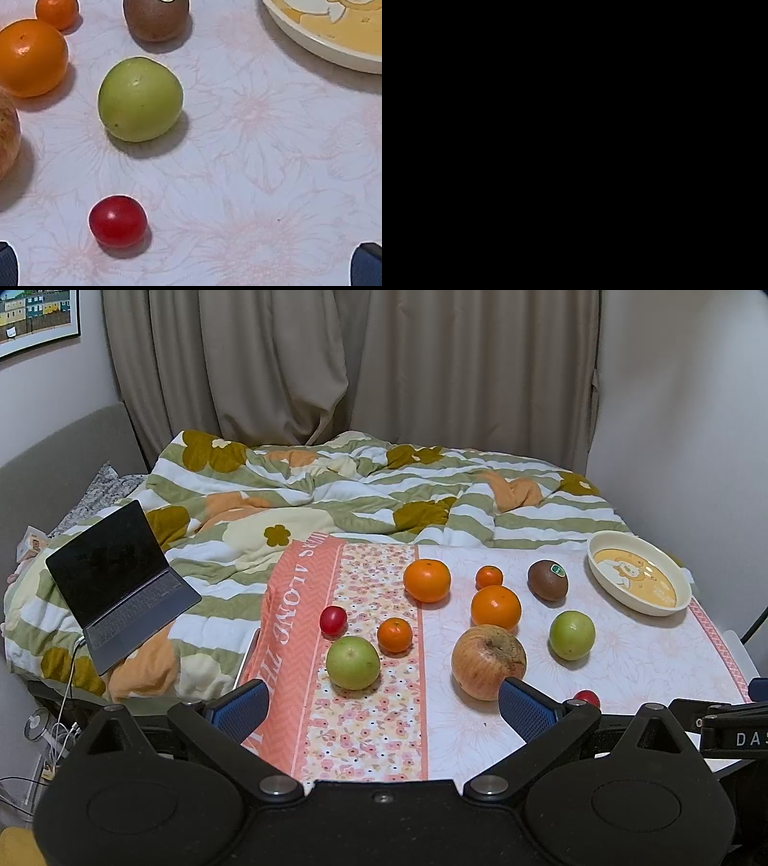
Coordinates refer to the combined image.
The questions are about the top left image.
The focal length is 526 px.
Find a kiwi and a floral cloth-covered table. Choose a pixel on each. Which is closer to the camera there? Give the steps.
Kiwi: at (155, 10), depth ~ 39.2 cm
Floral cloth-covered table: at (313, 183), depth ~ 33.5 cm
Depths: 33.5 < 39.2
Answer: floral cloth-covered table
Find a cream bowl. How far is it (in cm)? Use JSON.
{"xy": [366, 7], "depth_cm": 44.5}
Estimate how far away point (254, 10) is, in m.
0.45
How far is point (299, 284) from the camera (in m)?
0.29
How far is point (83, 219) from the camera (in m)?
0.32
